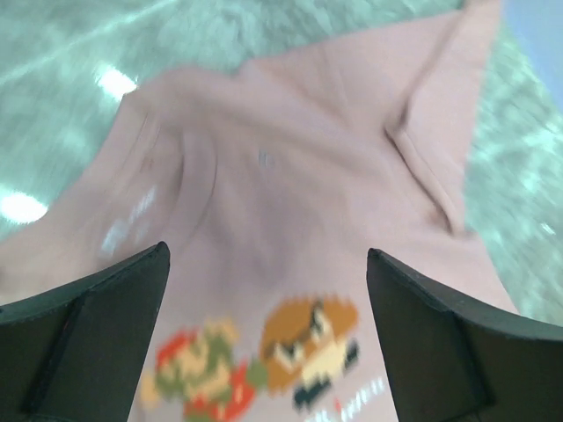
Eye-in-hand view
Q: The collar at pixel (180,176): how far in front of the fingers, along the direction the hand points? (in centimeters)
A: 9.4
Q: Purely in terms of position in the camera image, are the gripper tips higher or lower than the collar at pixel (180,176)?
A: lower
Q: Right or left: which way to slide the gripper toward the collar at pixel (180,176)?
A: left
